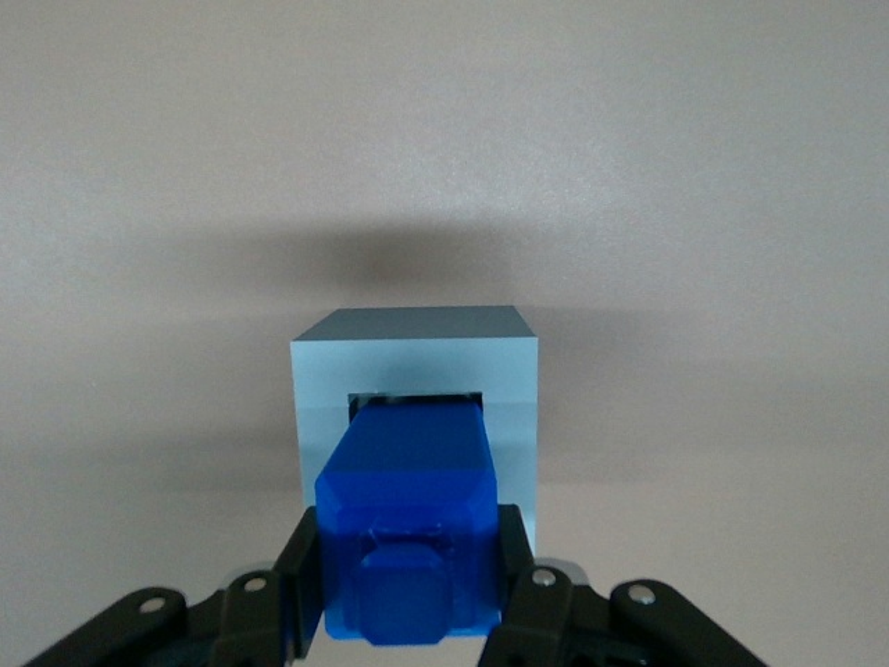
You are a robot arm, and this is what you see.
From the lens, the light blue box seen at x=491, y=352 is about 195 mm away.
